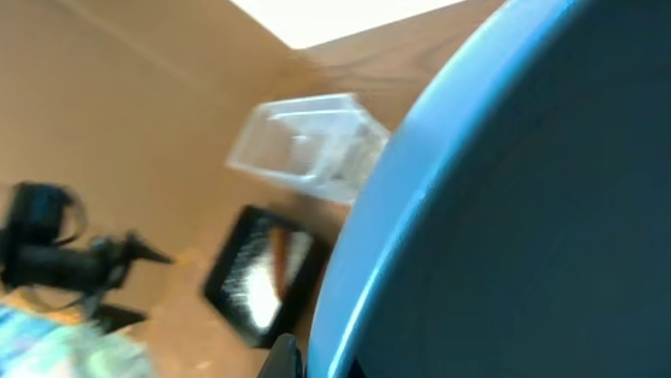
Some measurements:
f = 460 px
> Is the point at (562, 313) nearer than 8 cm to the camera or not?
No.
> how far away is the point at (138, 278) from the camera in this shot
103.1 cm, roughly.
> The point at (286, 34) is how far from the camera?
I'd estimate 110.1 cm.
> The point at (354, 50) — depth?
About 89.5 cm.
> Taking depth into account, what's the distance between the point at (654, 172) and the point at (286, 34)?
106.1 cm
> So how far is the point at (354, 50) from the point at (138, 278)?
My estimate is 69.8 cm.
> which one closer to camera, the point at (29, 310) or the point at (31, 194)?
The nearer one is the point at (31, 194).
